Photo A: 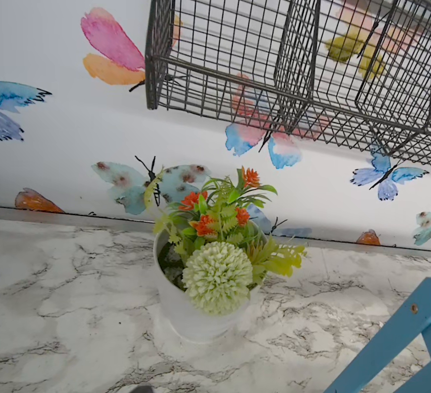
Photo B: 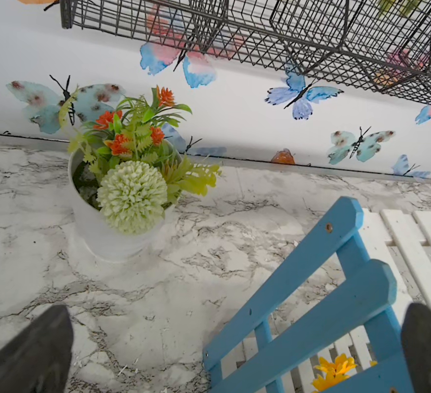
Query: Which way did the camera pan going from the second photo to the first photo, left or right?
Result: left
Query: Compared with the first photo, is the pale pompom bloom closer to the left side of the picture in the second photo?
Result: yes
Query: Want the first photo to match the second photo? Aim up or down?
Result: down
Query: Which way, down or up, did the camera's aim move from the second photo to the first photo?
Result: up
